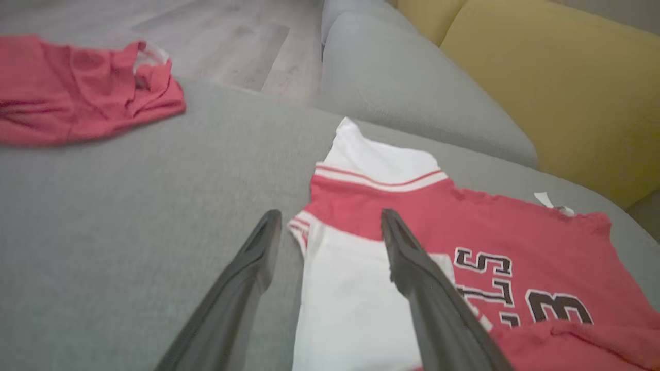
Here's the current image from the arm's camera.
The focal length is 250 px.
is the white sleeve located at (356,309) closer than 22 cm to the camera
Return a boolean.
True
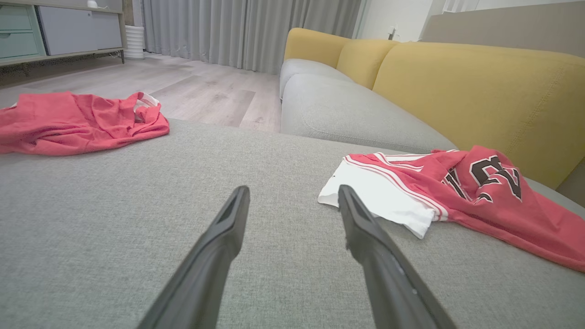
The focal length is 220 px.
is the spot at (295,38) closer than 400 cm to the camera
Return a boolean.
True
